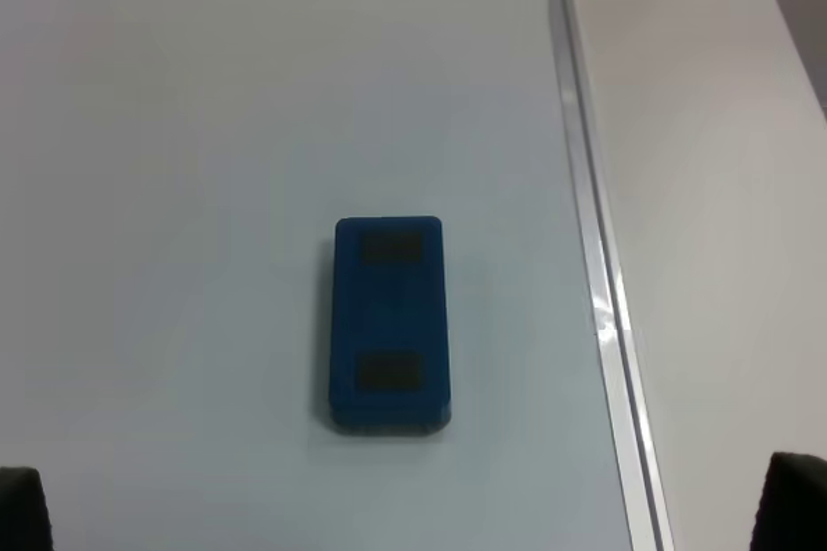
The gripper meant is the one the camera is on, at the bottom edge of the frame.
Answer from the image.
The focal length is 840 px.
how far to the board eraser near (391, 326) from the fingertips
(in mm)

265 mm.

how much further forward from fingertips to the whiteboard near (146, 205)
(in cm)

36.9 cm.

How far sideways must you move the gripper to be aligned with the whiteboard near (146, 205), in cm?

13.4 cm left.

